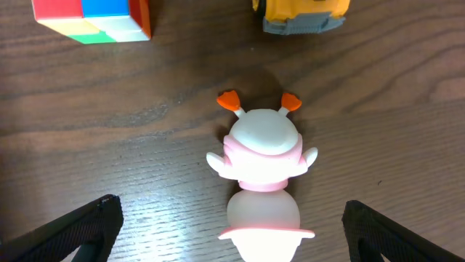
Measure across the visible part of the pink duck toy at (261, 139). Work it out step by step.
Actual size ≈ 5.5 cm
Endpoints: (260, 191), (263, 109)
Size in the image = sqrt((263 - 260)^2 + (191 - 109)^2) = 82 px
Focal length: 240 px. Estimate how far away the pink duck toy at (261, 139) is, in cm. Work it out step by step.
Depth = focal length * actual size / size in the image = 240 * 5.5 / 82 = 16.1 cm
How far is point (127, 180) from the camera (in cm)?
18.7
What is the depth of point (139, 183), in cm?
18.8
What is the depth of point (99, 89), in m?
0.177
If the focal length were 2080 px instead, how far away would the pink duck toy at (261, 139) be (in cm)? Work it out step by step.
Depth = focal length * actual size / size in the image = 2080 * 5.5 / 82 = 139.5 cm
